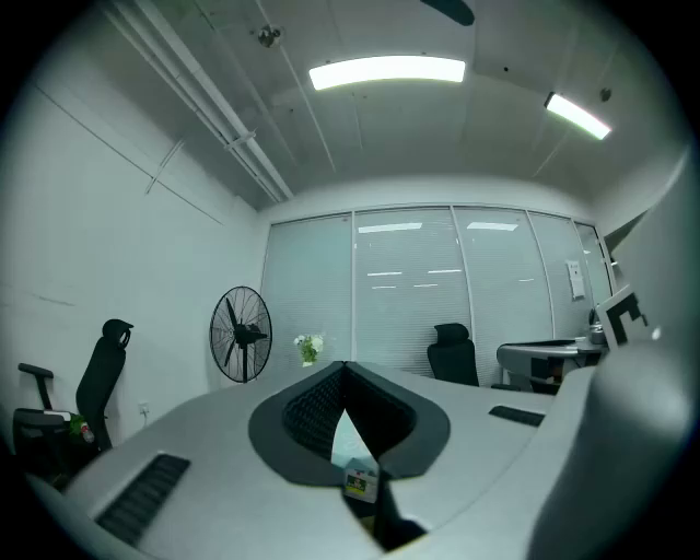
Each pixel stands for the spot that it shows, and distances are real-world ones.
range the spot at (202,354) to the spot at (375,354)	1.63 m.
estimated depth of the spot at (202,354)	1.18 m.
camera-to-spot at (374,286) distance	1.56 m.
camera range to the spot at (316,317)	1.60 m.
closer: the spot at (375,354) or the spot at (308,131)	The spot at (375,354).
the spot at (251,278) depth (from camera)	1.85 m.
